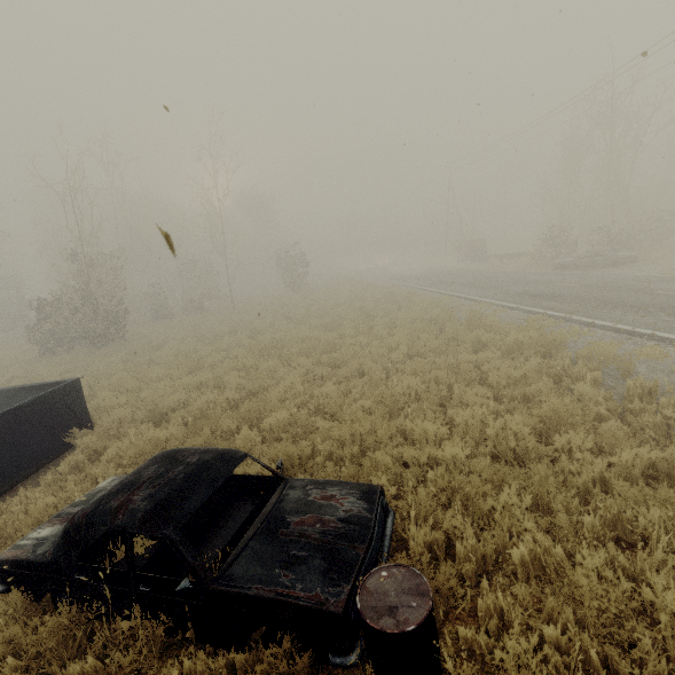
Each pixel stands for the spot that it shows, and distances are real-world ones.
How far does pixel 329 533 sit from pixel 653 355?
8.35m

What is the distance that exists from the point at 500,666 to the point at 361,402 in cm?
503

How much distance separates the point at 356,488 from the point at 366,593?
4.28 feet

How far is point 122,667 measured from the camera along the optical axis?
11.6ft

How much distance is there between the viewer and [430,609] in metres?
2.68

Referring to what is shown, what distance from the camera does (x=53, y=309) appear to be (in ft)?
70.9

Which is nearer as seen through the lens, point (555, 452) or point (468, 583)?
point (468, 583)

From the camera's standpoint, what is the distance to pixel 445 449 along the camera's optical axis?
5279mm

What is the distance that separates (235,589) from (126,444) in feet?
17.5

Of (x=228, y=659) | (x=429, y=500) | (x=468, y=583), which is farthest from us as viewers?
(x=429, y=500)

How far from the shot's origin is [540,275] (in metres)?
21.0

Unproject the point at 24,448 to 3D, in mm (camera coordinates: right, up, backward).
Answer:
(-6462, -2296, -7683)

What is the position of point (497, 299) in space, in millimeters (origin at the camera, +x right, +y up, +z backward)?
(7244, 1708, -16436)

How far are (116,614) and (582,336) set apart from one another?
37.6ft

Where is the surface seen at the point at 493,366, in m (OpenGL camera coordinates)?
(3.45, -0.63, -8.07)

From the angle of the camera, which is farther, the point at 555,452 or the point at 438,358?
the point at 438,358

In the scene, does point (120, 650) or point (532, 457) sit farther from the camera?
point (532, 457)

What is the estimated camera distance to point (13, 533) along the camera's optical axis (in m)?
5.31

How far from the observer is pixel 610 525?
3964 millimetres

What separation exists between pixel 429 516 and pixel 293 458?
7.20 feet

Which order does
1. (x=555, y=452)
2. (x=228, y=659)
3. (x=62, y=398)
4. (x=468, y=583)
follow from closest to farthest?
(x=228, y=659) < (x=468, y=583) < (x=555, y=452) < (x=62, y=398)

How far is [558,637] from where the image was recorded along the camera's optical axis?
297 cm
